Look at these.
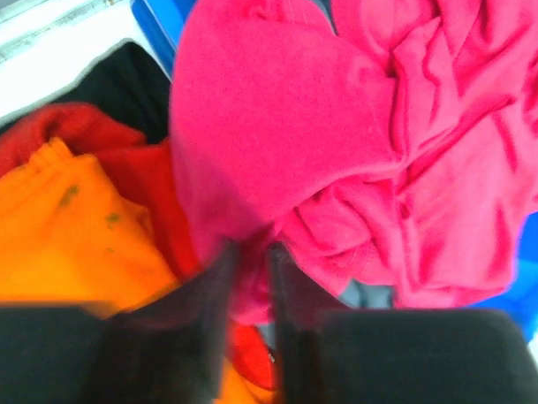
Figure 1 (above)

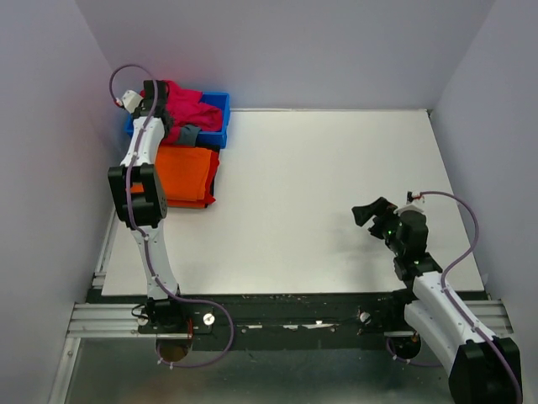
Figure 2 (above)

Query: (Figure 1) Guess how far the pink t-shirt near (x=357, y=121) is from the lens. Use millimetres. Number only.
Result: 140
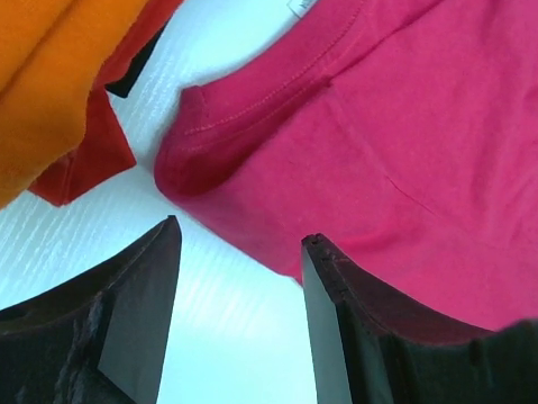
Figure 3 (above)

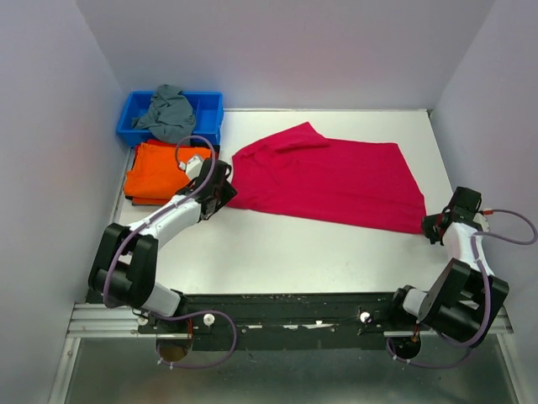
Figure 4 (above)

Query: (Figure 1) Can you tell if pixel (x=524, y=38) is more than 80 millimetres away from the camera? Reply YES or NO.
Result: YES
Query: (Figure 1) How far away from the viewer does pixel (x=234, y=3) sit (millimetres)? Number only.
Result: 140
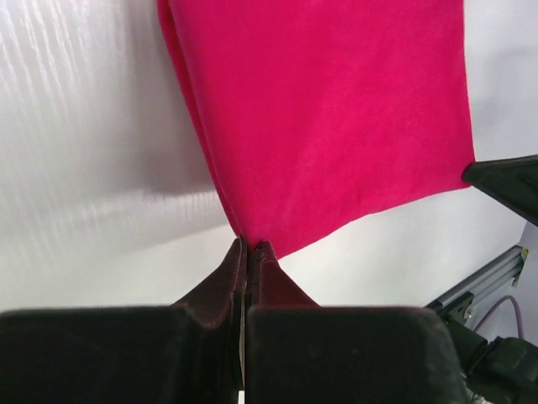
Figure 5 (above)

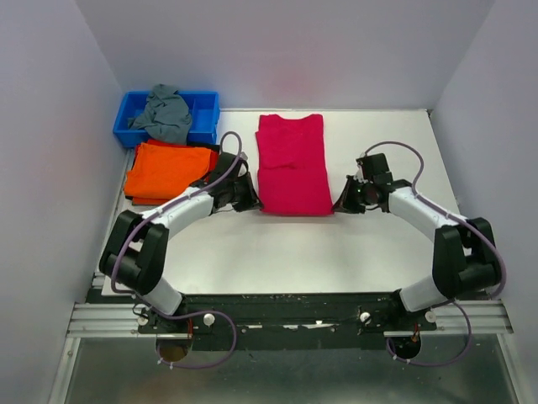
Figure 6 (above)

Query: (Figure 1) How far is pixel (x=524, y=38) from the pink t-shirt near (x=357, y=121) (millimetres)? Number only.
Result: 105
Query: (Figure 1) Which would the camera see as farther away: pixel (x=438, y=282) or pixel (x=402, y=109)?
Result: pixel (x=438, y=282)
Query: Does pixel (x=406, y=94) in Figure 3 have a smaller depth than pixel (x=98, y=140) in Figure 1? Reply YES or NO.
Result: NO
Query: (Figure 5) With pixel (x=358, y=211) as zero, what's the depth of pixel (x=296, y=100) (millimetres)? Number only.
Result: -37
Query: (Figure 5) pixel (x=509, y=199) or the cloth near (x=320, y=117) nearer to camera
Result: cloth near (x=320, y=117)
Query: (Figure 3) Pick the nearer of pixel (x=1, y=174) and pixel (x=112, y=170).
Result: pixel (x=1, y=174)
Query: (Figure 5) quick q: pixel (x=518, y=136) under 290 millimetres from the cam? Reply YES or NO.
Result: NO
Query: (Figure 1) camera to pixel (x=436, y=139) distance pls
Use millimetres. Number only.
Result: 164
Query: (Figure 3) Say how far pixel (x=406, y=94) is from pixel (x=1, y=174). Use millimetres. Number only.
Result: 200
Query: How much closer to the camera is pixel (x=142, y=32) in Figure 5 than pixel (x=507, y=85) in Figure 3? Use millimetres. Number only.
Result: 119
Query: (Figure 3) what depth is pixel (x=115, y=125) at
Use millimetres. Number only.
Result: 144
